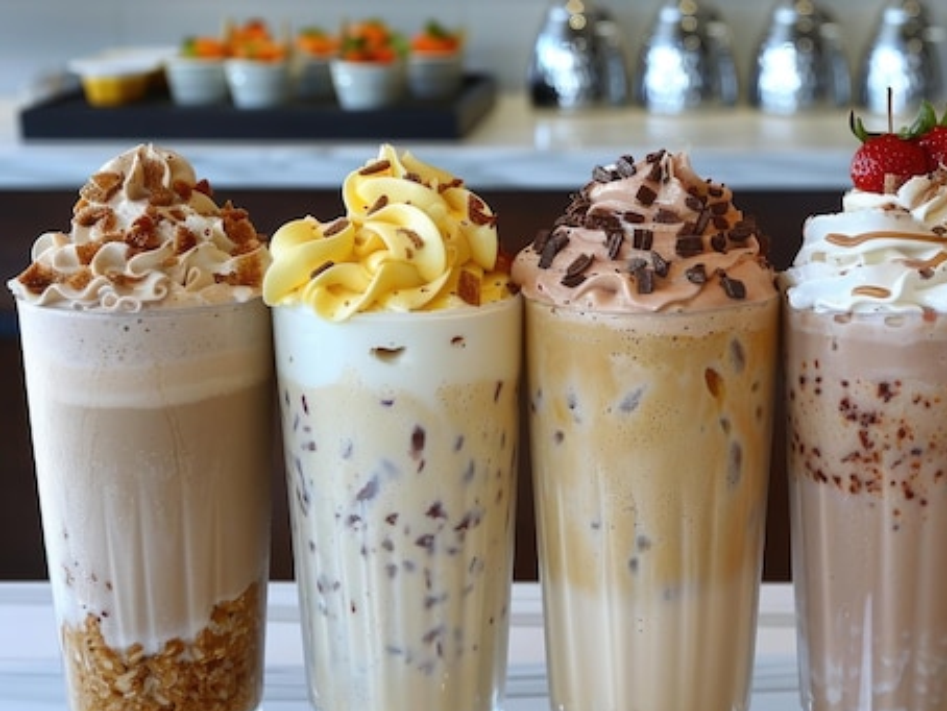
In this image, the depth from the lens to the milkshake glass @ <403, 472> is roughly 84 cm.
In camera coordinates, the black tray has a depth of 175 cm.
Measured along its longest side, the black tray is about 31 cm.
